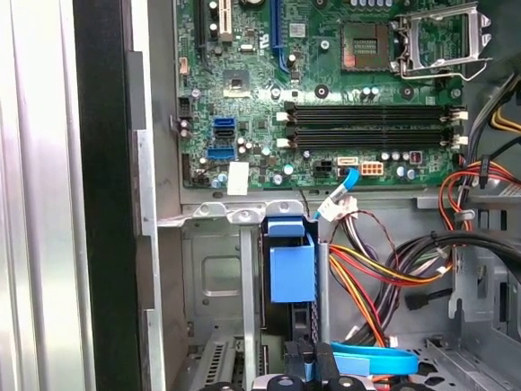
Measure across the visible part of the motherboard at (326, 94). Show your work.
Actual span ~ 24.2 cm
Edges: (178, 94), (461, 94)
Span in pixels = 461 - 178 = 283 px
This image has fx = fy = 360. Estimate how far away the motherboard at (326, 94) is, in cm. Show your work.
Depth = focal length * actual span / span in pixels = 360 * 24.2 / 283 = 30.8 cm
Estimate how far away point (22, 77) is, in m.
0.300
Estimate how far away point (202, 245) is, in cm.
31.5
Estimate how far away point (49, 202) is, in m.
0.308
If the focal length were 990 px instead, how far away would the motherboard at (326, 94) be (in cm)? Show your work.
Depth = focal length * actual span / span in pixels = 990 * 24.2 / 283 = 84.7 cm
